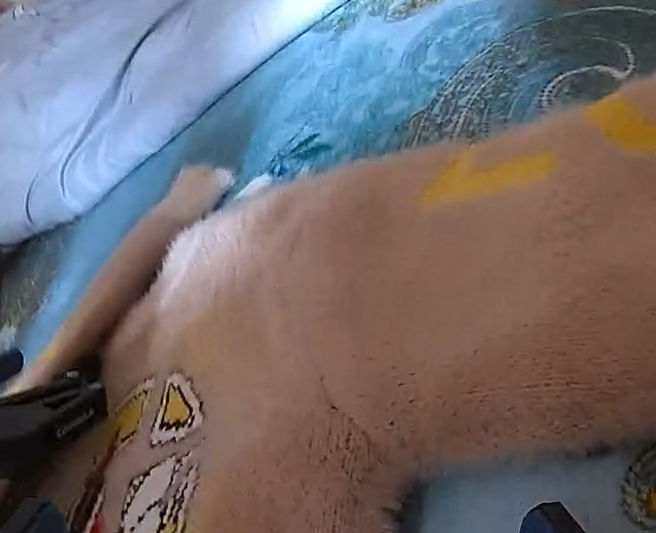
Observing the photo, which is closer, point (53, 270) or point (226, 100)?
point (226, 100)

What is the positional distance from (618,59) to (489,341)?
0.144 metres

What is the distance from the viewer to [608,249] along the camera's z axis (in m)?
0.124

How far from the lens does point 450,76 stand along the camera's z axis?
26.2 cm

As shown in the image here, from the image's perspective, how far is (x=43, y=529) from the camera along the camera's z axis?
8.5 centimetres

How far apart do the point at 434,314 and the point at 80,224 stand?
604 mm

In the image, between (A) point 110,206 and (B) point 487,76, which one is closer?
(B) point 487,76

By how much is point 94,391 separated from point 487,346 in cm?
20.2

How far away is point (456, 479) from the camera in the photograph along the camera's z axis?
140mm

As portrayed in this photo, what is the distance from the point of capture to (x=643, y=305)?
0.111 m

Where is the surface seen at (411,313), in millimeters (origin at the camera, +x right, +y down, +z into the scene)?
(23, 13, 149)

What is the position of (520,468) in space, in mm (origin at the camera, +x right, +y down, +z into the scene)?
(51, 51, 130)

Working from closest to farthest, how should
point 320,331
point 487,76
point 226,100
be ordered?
point 320,331, point 487,76, point 226,100

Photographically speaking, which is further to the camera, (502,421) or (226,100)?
(226,100)

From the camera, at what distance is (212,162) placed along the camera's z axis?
423 mm

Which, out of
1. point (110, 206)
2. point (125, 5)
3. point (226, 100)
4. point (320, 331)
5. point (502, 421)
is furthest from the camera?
point (125, 5)

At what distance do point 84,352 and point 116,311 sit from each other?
3.2 cm

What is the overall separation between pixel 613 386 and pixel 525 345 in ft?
0.080

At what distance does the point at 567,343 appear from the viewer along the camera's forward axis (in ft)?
0.391

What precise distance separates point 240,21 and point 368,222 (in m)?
0.385

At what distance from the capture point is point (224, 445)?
6.34 inches

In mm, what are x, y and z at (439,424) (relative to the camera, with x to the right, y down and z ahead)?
(28, 39, 130)

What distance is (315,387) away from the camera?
15.3 centimetres
